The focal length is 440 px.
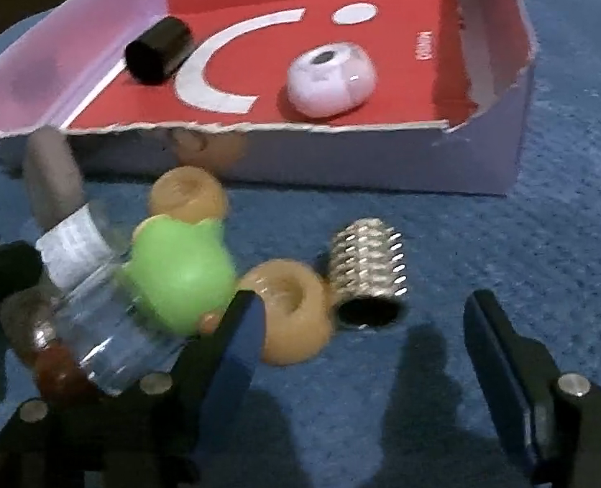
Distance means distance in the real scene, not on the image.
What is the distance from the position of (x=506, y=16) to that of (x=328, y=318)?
15.3 centimetres

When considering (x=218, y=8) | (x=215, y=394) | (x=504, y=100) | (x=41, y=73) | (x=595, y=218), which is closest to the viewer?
(x=215, y=394)

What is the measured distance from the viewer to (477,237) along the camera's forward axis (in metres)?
0.161

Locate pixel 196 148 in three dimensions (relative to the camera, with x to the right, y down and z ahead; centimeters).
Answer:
(-4.5, -4.0, 18.3)

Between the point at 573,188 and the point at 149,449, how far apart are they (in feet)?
0.598

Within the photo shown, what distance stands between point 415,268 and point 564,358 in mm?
64

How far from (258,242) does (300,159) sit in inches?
1.50

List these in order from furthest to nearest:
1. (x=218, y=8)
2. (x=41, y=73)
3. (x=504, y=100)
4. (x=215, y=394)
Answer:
(x=218, y=8) → (x=41, y=73) → (x=504, y=100) → (x=215, y=394)

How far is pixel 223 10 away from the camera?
343 mm

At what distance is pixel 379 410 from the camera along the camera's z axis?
5.14 inches

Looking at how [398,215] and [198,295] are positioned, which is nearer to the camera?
[198,295]

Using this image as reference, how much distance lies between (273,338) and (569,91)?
20.5cm

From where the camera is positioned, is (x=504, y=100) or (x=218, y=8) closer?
(x=504, y=100)

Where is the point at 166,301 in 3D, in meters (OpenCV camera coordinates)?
(-0.045, 0.020, 0.143)

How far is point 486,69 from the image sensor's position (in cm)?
22.0

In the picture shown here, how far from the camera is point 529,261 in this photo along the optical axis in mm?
148

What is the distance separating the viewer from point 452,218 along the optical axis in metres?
0.169

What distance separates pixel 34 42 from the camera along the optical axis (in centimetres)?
25.6

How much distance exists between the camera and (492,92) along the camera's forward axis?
20.6 centimetres

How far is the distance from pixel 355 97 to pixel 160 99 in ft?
0.451

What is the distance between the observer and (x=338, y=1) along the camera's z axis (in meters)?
0.306

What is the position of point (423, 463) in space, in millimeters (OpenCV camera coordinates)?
(34, 67, 117)
